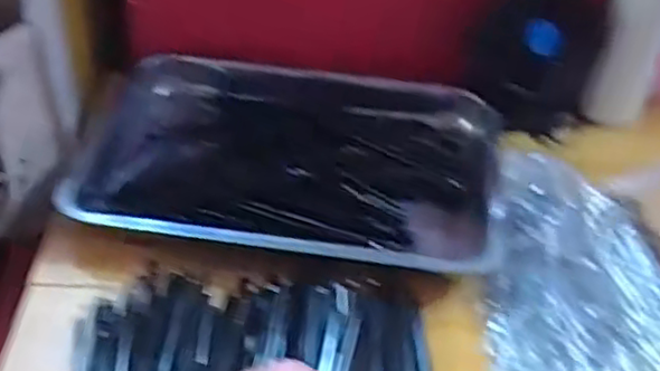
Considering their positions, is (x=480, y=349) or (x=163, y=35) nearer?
(x=480, y=349)

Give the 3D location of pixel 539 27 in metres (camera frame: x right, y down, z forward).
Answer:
(0.188, -0.141, 0.691)

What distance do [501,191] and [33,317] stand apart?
0.37 meters

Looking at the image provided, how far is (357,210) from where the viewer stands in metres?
0.63

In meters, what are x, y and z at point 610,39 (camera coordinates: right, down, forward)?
(0.263, -0.136, 0.726)

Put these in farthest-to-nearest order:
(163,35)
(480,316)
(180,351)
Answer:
(163,35) > (480,316) > (180,351)

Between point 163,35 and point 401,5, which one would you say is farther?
point 401,5

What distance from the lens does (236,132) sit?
0.67 meters

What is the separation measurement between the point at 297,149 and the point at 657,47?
1.151 ft

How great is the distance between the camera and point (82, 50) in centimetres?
75.7

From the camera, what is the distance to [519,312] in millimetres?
546

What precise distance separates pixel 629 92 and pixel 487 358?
0.36m

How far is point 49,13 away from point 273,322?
1.126ft

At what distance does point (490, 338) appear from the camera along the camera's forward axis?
53.0 cm

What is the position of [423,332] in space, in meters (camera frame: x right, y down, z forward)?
(0.066, 0.104, 0.528)

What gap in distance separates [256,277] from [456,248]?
0.17 m

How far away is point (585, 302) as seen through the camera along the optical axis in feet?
1.79

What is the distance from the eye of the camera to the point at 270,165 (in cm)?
64.7

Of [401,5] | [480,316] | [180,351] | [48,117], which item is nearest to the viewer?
[180,351]

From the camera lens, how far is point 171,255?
0.57m

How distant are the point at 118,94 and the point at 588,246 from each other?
1.444 ft

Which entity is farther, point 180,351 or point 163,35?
point 163,35

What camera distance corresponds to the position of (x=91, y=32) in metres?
0.75
